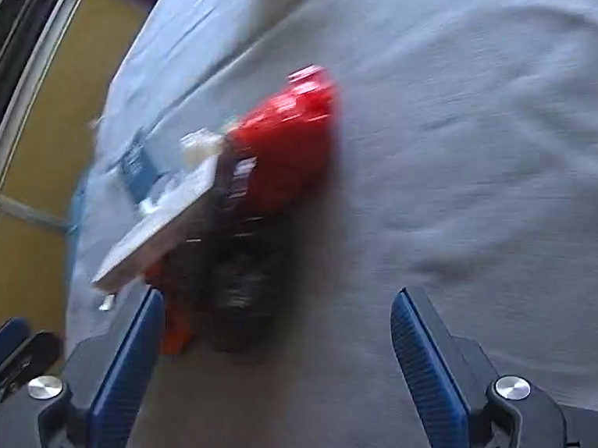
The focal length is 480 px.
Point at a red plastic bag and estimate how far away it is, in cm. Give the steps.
Pixel: (288, 133)
Endpoints: (255, 108), (319, 180)
Size in the image = sqrt((319 - 255)^2 + (180 - 108)^2) = 96 px
Real size: about 5.5 cm
Distance from the camera = focal length * real size / size in the image = 480 * 5.5 / 96 = 27.5 cm
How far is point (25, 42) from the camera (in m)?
0.685
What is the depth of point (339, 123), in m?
0.281
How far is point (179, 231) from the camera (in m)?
0.265
